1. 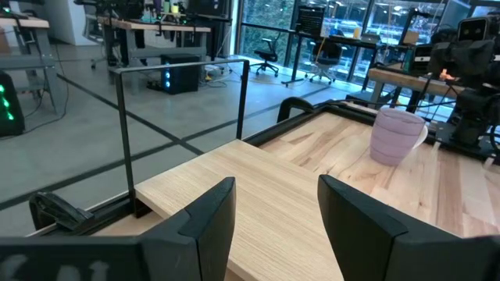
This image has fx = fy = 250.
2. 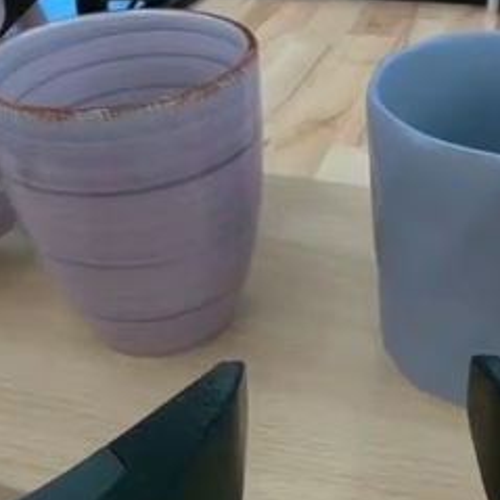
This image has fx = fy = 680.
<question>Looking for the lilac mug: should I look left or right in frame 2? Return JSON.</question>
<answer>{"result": "left"}</answer>
